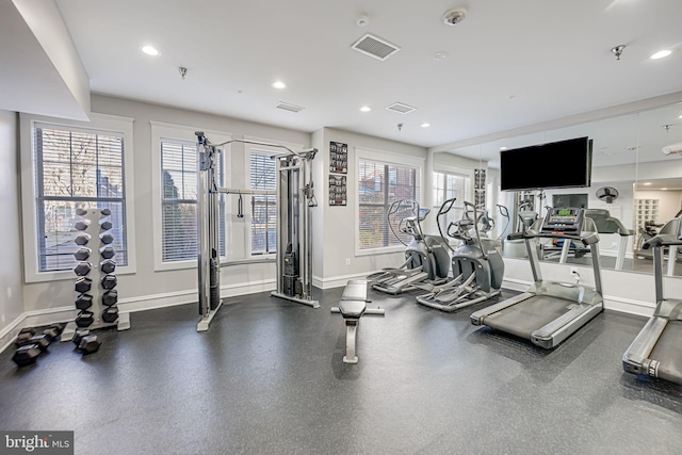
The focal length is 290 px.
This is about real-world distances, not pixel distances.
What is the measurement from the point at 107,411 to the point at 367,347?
219cm

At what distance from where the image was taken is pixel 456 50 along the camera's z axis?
280 cm

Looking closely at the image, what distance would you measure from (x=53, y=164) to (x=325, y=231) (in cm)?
384

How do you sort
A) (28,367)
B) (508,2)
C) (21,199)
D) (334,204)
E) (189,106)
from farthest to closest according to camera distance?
(334,204)
(189,106)
(21,199)
(28,367)
(508,2)

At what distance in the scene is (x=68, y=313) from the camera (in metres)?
3.71

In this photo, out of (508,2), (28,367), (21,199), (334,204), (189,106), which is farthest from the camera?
(334,204)

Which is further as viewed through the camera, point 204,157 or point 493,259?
point 493,259

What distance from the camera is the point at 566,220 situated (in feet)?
12.5

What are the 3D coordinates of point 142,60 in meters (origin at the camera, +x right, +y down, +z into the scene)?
(-2.03, -1.71, 2.97)

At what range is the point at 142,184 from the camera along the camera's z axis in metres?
4.14

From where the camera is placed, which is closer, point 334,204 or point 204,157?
point 204,157

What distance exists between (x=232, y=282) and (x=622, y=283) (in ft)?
19.5

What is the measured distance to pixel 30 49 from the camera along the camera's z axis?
193 cm

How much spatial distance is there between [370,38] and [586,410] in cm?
339

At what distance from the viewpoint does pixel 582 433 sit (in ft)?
6.16

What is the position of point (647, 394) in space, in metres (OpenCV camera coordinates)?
(2.38, 1.30, 2.27)

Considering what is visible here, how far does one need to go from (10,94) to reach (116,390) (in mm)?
2705

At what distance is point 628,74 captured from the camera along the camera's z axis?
327 cm

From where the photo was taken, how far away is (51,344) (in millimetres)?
3094

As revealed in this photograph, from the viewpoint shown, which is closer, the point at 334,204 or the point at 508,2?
the point at 508,2

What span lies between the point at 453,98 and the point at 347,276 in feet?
11.6

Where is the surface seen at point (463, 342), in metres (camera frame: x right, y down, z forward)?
(1.34, 1.27, 3.21)

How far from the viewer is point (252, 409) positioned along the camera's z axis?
210cm
